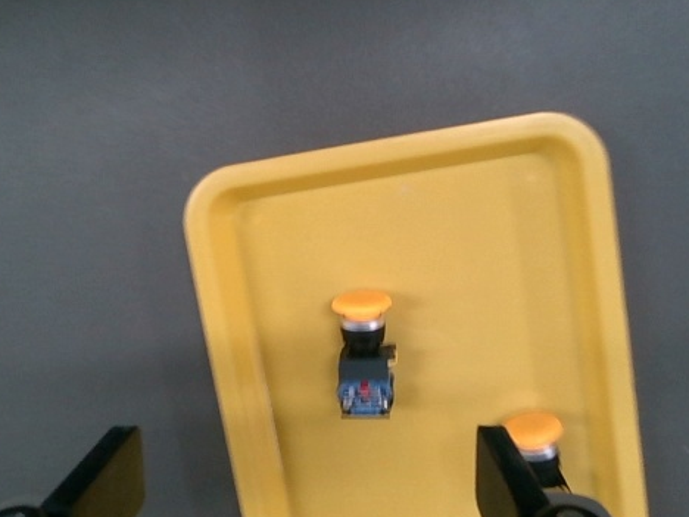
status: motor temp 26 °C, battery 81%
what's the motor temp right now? 26 °c
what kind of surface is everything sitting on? a plain dark grey surface
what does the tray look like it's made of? plastic
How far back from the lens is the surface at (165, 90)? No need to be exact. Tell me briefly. Somewhere near 39 cm.
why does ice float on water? ice is less dense than liquid water because water expands when it freezes.
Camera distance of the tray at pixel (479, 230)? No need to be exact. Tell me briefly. 38 cm or so.
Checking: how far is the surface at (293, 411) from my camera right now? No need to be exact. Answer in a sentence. It's 41 cm away.
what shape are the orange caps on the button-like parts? round, like a mushroom cap
